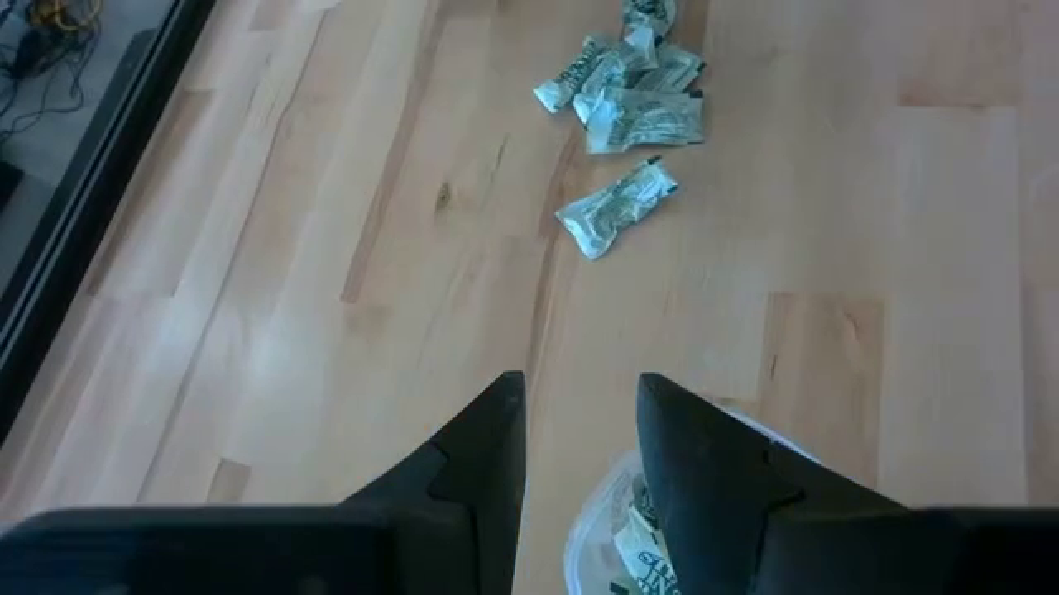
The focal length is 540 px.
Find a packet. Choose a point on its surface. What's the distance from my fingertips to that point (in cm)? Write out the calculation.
Where the fingertips would meet: pixel (584, 395), depth: about 11.0 cm
Packet: pixel (616, 207), depth: about 25.6 cm
Forward = object depth - fingertip depth = 25.6 - 11.0 = 14.6 cm
Right of the fingertips: about 2.9 cm
Down from the fingertips: about -6.4 cm
Distance = sqrt(forward^2 + right^2 + down^2) = sqrt(14.6^2 + 2.9^2 + (-6.4)^2) = 16.2 cm
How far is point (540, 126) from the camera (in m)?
0.292
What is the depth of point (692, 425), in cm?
8.0
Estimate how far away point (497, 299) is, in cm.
26.6
